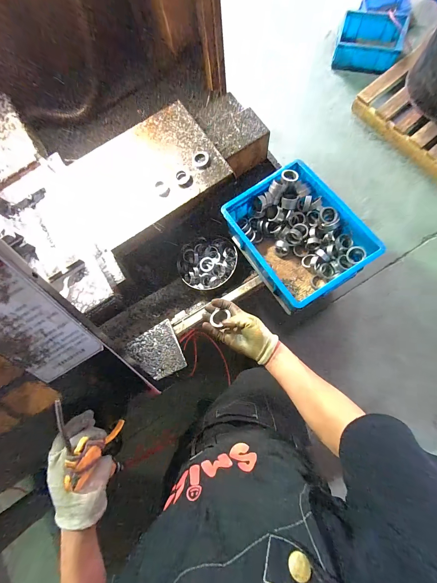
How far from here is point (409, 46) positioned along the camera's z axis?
1553 mm

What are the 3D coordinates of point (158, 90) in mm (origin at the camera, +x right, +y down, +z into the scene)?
(-244, -817, 1006)

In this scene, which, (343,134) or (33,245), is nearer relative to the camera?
(33,245)

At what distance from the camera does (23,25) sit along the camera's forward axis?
773 millimetres

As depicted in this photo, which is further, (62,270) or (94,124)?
(94,124)

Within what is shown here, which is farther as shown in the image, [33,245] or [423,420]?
[423,420]

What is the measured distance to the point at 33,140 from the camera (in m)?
0.70

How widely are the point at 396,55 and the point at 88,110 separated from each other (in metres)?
1.84

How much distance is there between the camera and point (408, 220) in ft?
5.00

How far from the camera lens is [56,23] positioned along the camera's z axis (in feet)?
2.62

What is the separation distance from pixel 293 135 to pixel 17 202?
5.152ft

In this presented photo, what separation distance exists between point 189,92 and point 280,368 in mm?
1099

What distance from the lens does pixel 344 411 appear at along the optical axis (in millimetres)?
397

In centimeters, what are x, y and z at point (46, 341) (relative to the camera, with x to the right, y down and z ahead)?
(-20.8, 6.1, 29.9)

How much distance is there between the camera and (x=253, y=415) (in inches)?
20.11

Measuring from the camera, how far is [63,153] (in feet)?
3.35

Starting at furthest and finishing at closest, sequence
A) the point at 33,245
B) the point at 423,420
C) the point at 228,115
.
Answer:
the point at 423,420
the point at 228,115
the point at 33,245

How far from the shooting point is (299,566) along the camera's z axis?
0.18 m

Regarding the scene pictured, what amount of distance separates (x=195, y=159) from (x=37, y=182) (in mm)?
419

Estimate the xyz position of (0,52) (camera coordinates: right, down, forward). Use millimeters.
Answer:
(-696, -762, 787)

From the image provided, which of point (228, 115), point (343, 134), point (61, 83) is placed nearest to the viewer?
point (228, 115)

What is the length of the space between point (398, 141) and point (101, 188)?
1.73 m

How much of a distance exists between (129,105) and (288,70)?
4.148ft
